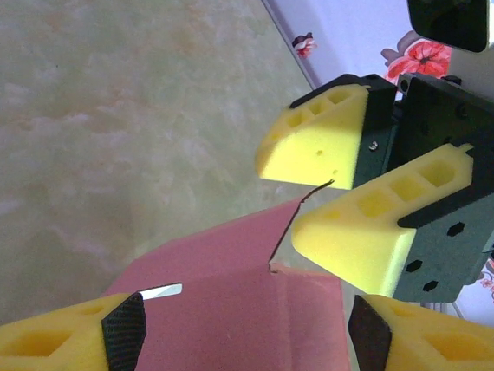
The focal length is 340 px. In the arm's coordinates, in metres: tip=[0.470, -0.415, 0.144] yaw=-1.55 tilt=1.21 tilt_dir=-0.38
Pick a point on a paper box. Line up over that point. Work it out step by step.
Paper box: pixel (217, 342)
Spot straight below the gripper: (71, 325)
Gap right in the image ≈ 0.012 m
Gap up in the image ≈ -0.011 m
Image right, in the arm's axes = (cos(yaw), sin(yaw)) = (cos(-1.55), sin(-1.55)) = (0.021, -1.000)
Image up, in the arm's axes = (-sin(yaw), cos(yaw)) = (1.000, 0.021)
Move = gap right × image right + gap up × image up = 0.012 × (0.021, -1.000) + (-0.011) × (1.000, 0.021) = (-0.011, -0.012) m
New position = tip + move = (0.470, -0.415) + (-0.011, -0.012) = (0.459, -0.427) m
Distance to move = √((-0.011)² + (-0.012)²) = 0.016 m
Lined up before moving (within 0.02 m)? 0.016 < 0.02, so yes
